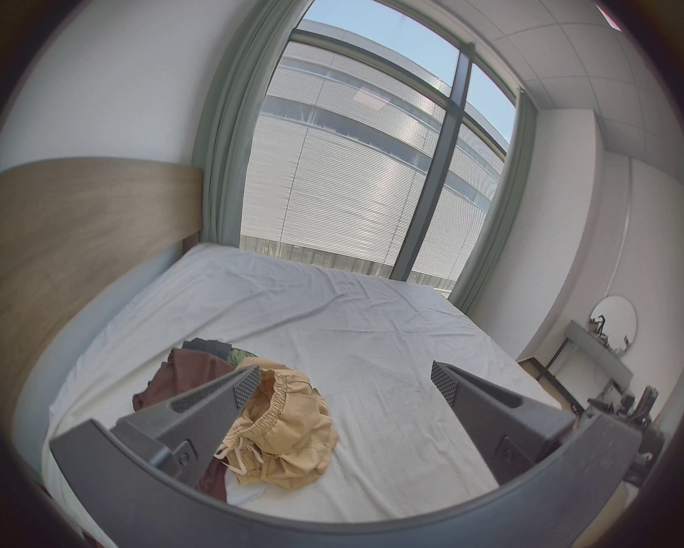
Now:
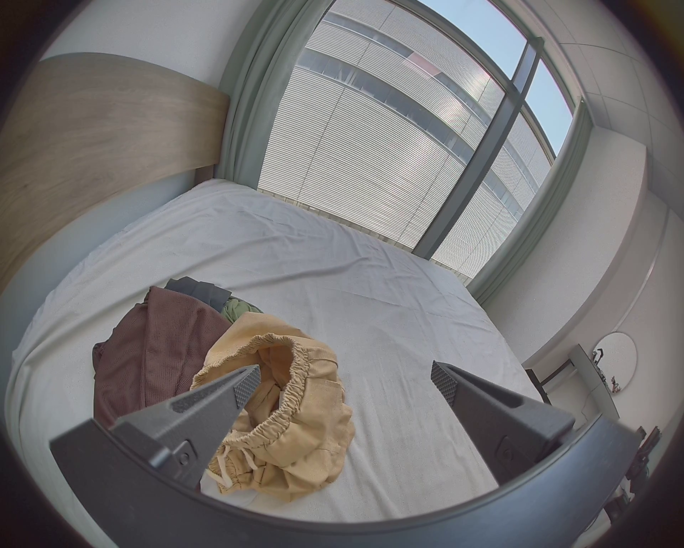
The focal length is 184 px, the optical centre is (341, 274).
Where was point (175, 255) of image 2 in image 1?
[182, 320]
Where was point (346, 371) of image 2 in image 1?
[328, 392]
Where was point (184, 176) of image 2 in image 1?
[174, 247]
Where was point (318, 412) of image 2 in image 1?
[296, 413]
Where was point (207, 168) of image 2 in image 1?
[193, 235]
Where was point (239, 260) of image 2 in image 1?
[234, 317]
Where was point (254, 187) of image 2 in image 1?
[237, 244]
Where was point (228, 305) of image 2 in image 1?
[231, 354]
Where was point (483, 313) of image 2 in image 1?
[465, 318]
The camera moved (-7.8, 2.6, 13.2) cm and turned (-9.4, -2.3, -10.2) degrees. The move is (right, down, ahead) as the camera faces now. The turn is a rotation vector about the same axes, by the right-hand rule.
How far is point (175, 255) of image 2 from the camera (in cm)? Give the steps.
Match in image 1: (182, 320)
Lens distortion: too large to triangulate
Depth by eye ≈ 38.1 cm
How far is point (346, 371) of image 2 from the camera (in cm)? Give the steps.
Match in image 1: (328, 392)
Lens distortion: too large to triangulate
Depth by eye ≈ 37.9 cm
